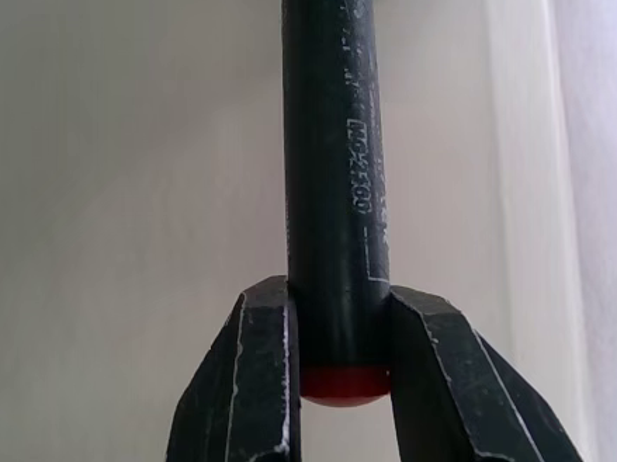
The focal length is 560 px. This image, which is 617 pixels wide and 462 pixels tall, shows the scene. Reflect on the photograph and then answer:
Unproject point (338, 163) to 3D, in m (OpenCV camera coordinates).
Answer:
(0.005, -0.012, 0.096)

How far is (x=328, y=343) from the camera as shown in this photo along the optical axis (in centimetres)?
8.9

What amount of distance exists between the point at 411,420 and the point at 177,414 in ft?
0.111

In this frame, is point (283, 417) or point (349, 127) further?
point (349, 127)

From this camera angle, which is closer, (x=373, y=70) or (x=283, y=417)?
(x=283, y=417)

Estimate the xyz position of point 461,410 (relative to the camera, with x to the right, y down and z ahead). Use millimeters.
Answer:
(18, 21, 64)

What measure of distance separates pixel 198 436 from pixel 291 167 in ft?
0.172

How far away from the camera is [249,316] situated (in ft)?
0.264

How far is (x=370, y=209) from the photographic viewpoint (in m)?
0.096

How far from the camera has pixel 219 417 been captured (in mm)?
62

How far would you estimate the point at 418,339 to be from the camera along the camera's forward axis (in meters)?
0.079

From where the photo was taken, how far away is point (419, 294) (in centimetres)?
9.5

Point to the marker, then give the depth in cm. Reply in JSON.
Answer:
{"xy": [335, 180], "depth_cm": 9.5}

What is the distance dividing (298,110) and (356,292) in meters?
0.034

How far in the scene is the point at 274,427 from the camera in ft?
0.199

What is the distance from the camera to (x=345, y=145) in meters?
0.097
